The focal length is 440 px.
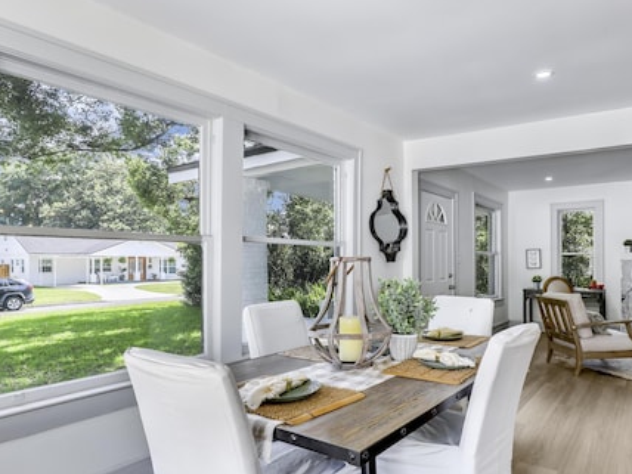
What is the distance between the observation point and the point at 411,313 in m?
1.94

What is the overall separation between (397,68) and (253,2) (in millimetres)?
1016

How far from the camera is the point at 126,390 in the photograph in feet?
7.74

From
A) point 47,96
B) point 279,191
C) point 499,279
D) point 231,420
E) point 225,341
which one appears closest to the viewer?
point 231,420

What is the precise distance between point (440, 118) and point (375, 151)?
0.68 m

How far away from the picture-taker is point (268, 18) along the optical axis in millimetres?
2355

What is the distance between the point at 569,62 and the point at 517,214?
16.3 feet

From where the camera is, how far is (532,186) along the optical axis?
21.7ft

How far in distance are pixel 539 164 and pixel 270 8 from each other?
415cm

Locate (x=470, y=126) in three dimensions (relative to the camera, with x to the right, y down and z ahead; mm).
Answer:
(1402, -997, 3879)

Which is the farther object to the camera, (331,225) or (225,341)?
(331,225)

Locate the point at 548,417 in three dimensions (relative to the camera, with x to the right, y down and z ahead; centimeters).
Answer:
(176, 136, 306)

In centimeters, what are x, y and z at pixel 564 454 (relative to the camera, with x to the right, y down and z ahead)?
(152, 133, 245)

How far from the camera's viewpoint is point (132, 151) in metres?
2.55

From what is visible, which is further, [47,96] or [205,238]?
[205,238]

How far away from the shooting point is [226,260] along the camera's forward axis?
9.20 ft

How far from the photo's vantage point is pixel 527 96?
312 cm

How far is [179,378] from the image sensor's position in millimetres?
1207

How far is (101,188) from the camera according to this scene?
2.42 meters

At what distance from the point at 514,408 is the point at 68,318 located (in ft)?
6.97

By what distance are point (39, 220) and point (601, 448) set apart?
3355 millimetres

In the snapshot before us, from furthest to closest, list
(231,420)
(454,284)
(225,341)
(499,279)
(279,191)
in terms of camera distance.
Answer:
(499,279), (454,284), (279,191), (225,341), (231,420)
